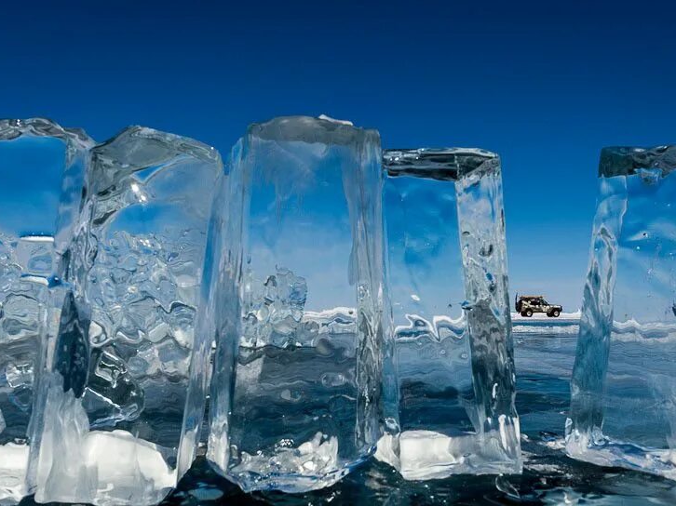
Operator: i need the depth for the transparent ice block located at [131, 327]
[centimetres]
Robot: roughly 144.2 centimetres
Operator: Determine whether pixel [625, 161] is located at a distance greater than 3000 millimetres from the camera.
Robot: nope
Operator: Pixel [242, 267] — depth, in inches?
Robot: roughly 58.4 inches
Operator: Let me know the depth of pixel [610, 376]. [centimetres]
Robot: roughly 168.8 centimetres
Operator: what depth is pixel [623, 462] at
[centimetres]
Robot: roughly 163.9 centimetres
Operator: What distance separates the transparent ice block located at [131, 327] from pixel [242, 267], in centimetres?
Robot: roughly 26.9 centimetres
